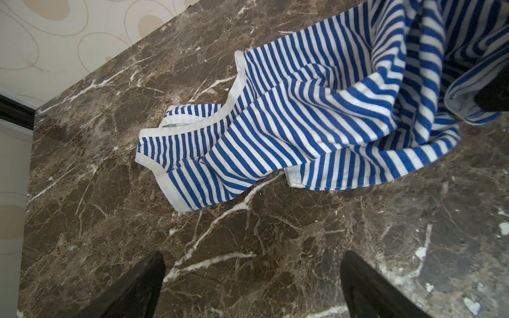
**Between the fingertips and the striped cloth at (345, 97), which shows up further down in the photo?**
the fingertips

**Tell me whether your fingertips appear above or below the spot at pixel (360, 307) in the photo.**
above

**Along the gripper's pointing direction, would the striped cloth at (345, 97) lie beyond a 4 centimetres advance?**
yep

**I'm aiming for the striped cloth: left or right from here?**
right

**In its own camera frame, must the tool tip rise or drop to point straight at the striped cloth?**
up

